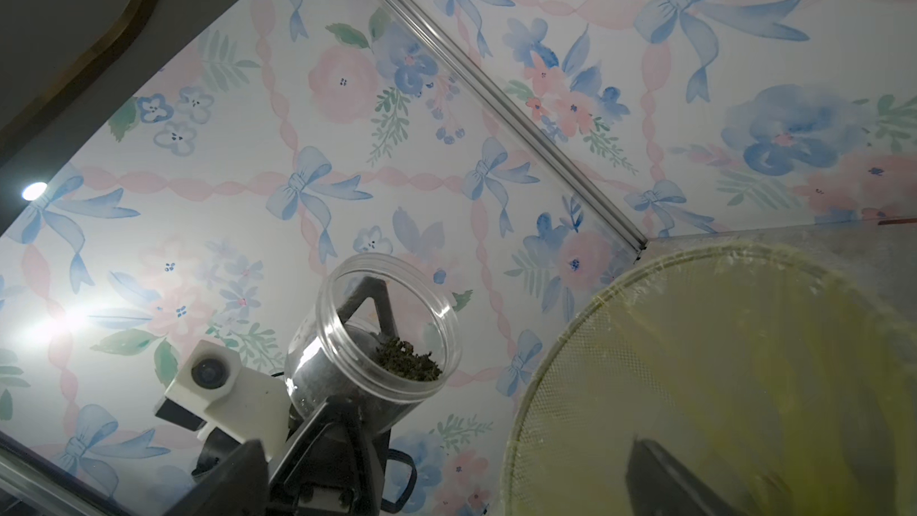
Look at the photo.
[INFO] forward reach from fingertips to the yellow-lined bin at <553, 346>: 0.235 m.
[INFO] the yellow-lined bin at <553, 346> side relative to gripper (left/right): Right.
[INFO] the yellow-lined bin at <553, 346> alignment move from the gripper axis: 0.095 m to the right, then 0.165 m down.
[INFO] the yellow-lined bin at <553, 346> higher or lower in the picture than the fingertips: Higher.
